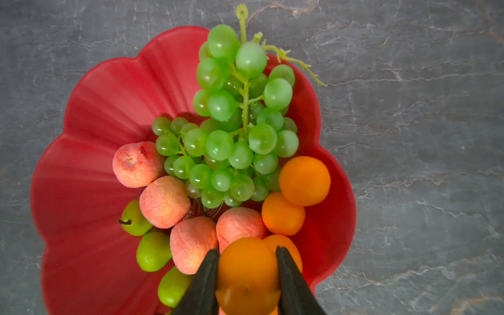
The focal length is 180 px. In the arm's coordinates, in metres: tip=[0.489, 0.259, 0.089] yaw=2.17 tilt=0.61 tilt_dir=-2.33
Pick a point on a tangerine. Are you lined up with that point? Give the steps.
Tangerine: pixel (247, 268)
Where the gripper would land if lowered straight down: (247, 257)
Gap right in the picture ≈ 0.002 m
Gap up in the picture ≈ 0.003 m
Picture right, in the arm's axes = (cos(yaw), sin(yaw)) = (cos(2.17), sin(2.17)) = (-0.564, 0.826)
Picture up, in the arm's axes = (-sin(yaw), cos(yaw)) = (-0.826, -0.564)
Move = gap right · picture right + gap up · picture up = 0.002 · (-0.564, 0.826) + 0.003 · (-0.826, -0.564) = (-0.004, 0.000) m
New position = tip + move = (0.489, 0.259) + (-0.004, 0.000) = (0.485, 0.259) m
Distance to move = √((-0.004)² + 0.000²) = 0.004 m
Lined up (within 0.02 m)? 0.004 < 0.02, so yes
